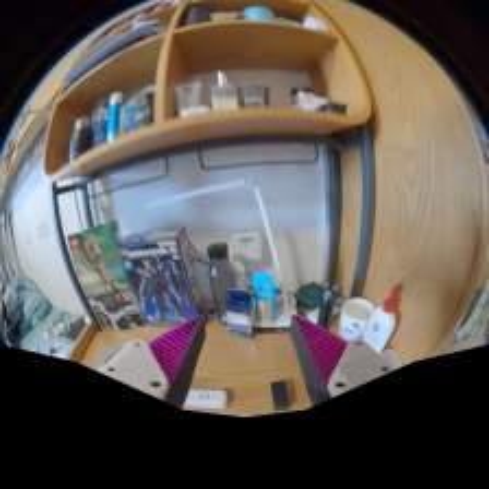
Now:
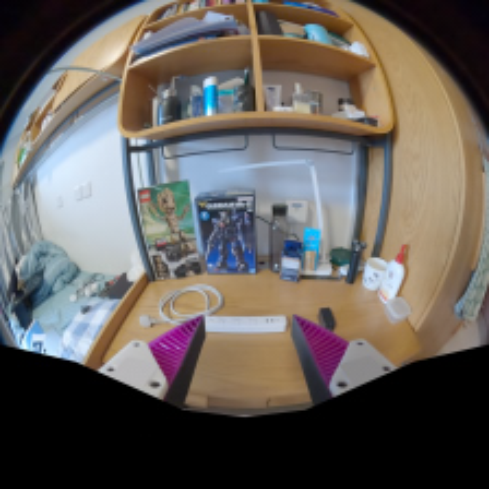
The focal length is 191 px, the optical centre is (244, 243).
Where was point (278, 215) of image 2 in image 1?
[216, 258]
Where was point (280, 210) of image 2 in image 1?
[218, 252]
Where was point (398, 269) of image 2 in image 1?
[386, 320]
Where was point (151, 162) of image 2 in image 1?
[86, 201]
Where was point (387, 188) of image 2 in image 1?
[369, 205]
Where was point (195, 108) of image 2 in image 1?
[100, 136]
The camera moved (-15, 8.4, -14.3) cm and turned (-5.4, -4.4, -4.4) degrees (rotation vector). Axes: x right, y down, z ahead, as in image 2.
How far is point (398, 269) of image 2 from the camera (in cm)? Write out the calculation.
Match in image 1: (386, 320)
Lens distortion: too large to triangulate
Estimated depth ≈ 43.0 cm
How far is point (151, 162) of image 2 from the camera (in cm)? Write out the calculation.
Match in image 1: (86, 201)
Lens distortion: too large to triangulate
Estimated depth ≈ 68.2 cm
